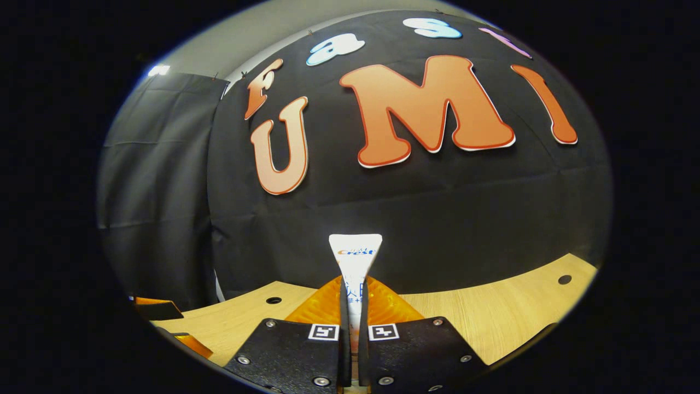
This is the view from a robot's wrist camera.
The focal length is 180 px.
Answer this for the image: the toothpaste tube near (355,255) closer to the camera than the point at (229,264)?
yes

how far away is the point at (254,176) from the camera in this shot
The range from the camera to the point at (254,176) is 569 mm.

camera distance: the point at (253,208) less than the point at (368,91)?
no

Okay, how far behind the point at (452,162) does the point at (294,144) sit?
Relative to the camera, the point at (294,144) is deeper than the point at (452,162) by 161 mm.

Under 400 mm from the camera, the point at (444,126)?
yes

